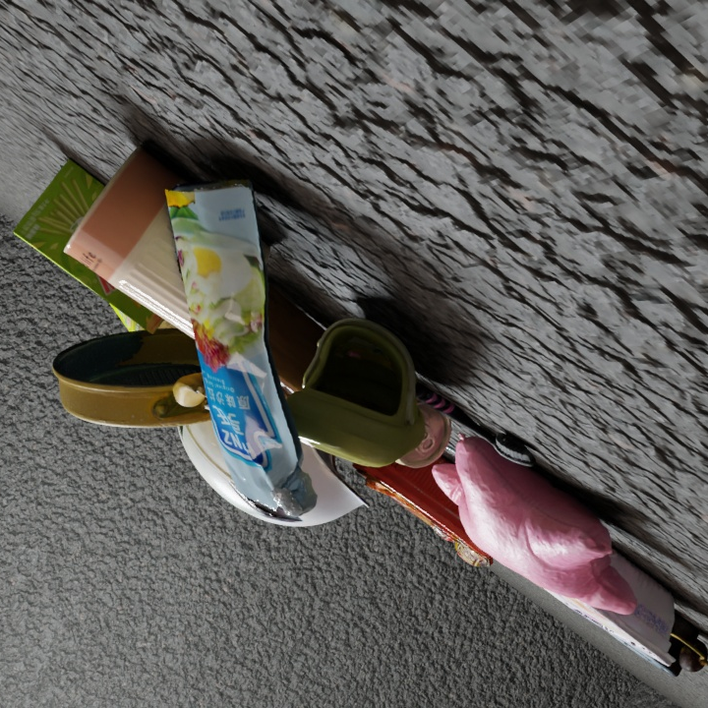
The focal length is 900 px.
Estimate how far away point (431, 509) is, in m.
1.018
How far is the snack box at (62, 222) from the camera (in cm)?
83.8
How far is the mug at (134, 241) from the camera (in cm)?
59.1
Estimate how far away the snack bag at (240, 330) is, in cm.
50.7
